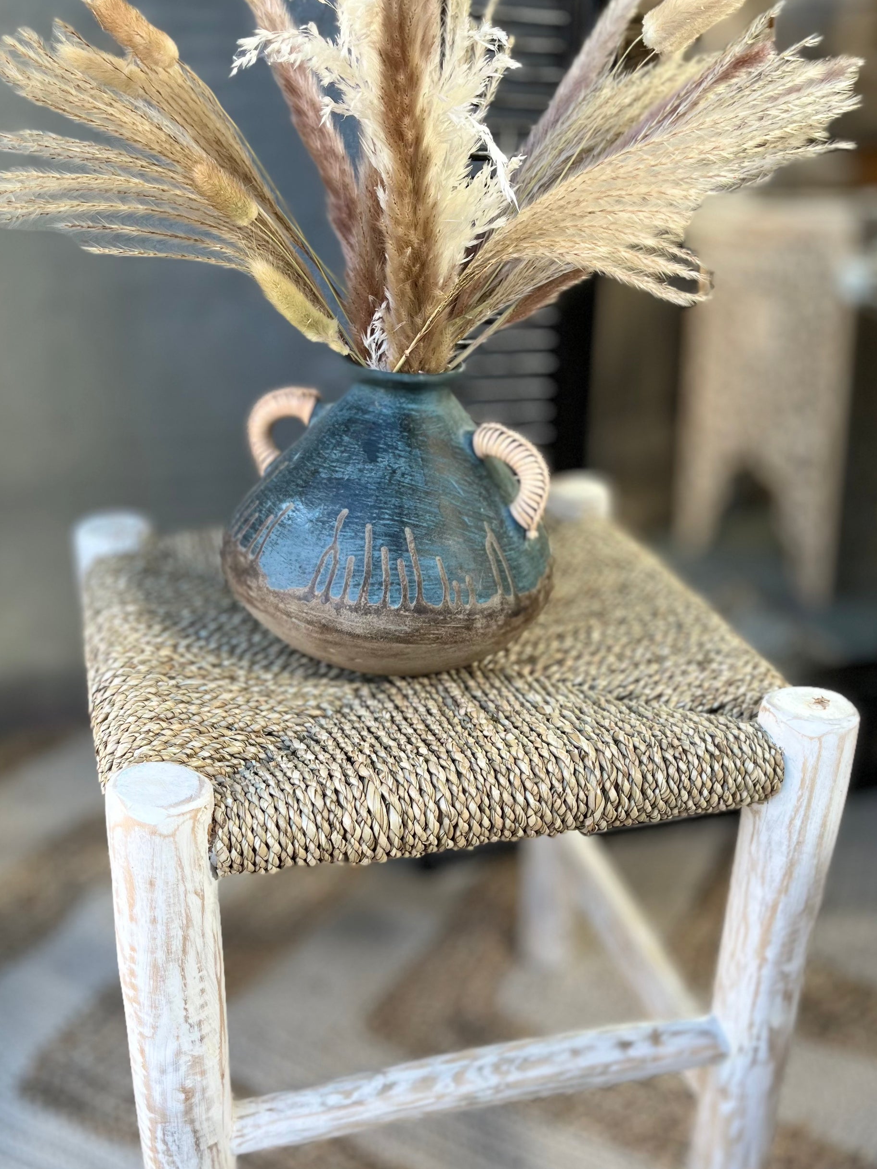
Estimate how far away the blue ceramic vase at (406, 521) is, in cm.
62.4
